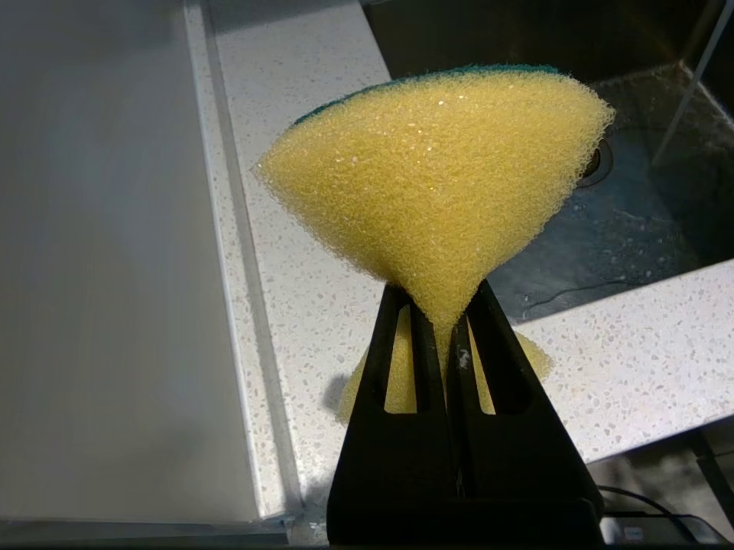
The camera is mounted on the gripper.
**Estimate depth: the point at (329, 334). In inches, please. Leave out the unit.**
14.8

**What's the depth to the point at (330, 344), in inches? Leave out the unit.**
14.6

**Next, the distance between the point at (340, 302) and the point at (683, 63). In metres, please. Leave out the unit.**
0.662

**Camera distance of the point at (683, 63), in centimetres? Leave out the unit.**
69.5

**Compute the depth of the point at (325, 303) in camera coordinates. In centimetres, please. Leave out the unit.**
38.8

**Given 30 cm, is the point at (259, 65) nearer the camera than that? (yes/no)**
No.

